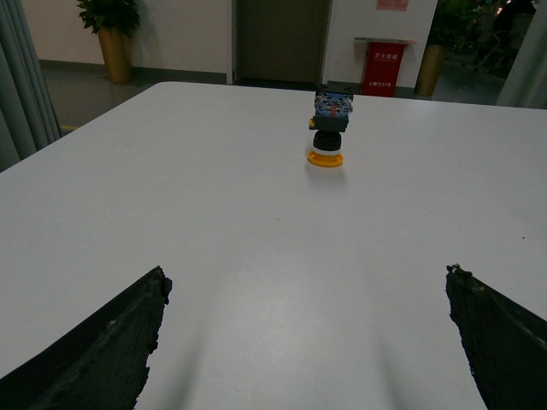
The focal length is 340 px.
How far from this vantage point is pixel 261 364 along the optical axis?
0.174 metres

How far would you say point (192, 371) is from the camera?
0.555ft

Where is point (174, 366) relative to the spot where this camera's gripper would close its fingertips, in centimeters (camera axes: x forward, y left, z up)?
(6.9, 5.9, -5.7)

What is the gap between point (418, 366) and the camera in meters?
0.178

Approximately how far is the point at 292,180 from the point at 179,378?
231mm

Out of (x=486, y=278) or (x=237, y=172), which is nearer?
(x=486, y=278)

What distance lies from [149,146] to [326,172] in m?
0.218

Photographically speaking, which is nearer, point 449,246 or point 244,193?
point 449,246

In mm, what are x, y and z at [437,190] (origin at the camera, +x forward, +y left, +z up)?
(356, -172, 21)

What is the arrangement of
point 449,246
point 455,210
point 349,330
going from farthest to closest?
1. point 455,210
2. point 449,246
3. point 349,330

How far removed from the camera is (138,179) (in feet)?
1.122

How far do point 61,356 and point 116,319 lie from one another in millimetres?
12

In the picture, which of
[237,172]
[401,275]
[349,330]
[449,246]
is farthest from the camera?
[237,172]

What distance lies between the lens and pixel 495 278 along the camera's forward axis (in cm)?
24.3

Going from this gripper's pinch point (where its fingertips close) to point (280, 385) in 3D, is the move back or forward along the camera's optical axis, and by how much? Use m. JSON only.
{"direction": "forward", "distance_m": 0.063}

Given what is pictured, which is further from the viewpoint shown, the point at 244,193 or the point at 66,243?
the point at 244,193

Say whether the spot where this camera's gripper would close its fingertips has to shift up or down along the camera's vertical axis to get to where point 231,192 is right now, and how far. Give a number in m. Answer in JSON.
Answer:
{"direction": "up", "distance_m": 0.038}

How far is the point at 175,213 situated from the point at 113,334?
0.230 meters

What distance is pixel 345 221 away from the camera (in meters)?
0.295

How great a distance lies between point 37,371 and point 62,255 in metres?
0.209

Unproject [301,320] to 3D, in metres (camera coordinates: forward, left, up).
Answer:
(0.200, -0.016, -0.065)

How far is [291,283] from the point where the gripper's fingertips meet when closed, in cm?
12.8

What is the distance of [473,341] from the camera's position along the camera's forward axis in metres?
0.088

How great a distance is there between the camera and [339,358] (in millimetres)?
180

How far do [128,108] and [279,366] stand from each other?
51.5 cm

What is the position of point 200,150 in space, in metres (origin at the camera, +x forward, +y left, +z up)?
(0.414, 0.089, 0.072)

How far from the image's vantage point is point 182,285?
0.722ft
